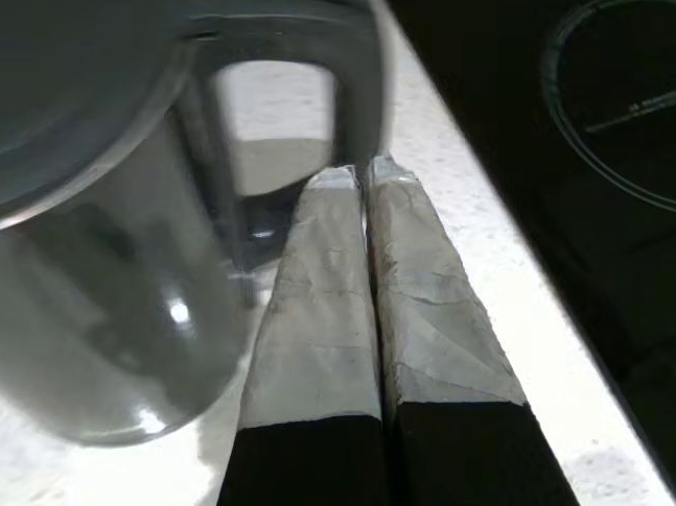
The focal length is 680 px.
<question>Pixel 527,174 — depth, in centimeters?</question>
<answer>43.4cm from the camera.</answer>
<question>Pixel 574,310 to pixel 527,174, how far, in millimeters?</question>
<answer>About 91mm, straight-line.</answer>
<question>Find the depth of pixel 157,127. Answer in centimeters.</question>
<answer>The depth is 16.0cm.</answer>
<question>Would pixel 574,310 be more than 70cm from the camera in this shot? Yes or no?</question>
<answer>no</answer>
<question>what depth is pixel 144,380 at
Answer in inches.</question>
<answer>That's 10.7in.</answer>
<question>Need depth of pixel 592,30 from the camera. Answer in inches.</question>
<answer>19.2in, roughly.</answer>
